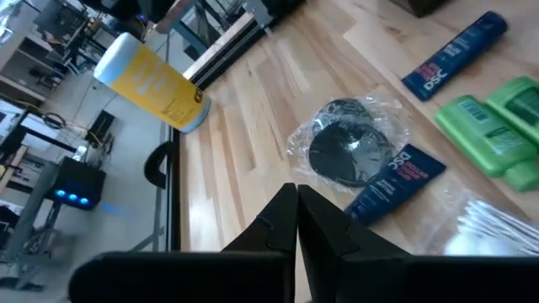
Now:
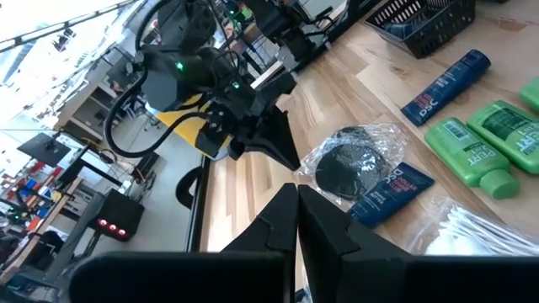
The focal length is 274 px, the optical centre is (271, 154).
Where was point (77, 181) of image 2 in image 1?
[21, 150]
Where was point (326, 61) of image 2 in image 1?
[305, 16]
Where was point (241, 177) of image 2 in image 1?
[218, 153]
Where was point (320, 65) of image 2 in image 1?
[298, 20]
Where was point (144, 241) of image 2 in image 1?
[111, 208]
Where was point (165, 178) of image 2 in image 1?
[125, 139]
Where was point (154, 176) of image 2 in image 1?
[112, 139]
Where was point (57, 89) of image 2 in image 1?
out of view
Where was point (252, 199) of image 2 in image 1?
[234, 180]
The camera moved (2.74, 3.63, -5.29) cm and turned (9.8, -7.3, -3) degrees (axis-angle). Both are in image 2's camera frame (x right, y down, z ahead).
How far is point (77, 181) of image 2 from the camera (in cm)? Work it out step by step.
In image 1: (21, 150)
Lens distortion: small
Corrected for the turn = (21, 150) rotated by (-9.8, 7.3, 3) degrees = (76, 184)
Shift in y = 184 - 181 = 3 px, too small to triangulate
Depth by eye: about 346.3 cm
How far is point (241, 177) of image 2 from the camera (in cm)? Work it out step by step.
In image 1: (218, 153)
Lens distortion: small
Corrected for the turn = (218, 153) rotated by (-9.8, 7.3, 3) degrees = (252, 198)
Shift in y = 198 - 177 = 21 px
Pixels from centre = 198 - 154 = 44 px
Depth = (focal length * move down - pixels from centre * move ahead) / shift = (274 * 3.63 - 44 * (-5.29)) / 21 = (994.62 - (-232.76)) / 21 = 1227.38 / 21 = 58.4 cm
